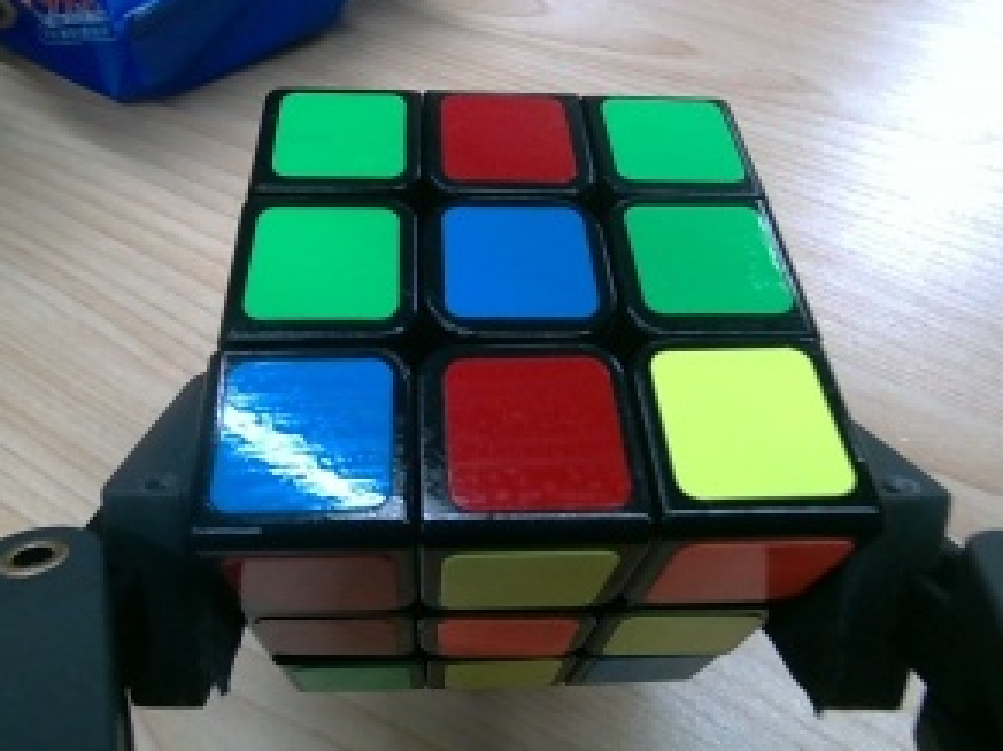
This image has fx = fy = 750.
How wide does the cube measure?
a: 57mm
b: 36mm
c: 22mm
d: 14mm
a: 57mm
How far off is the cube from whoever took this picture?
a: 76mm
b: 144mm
a: 76mm
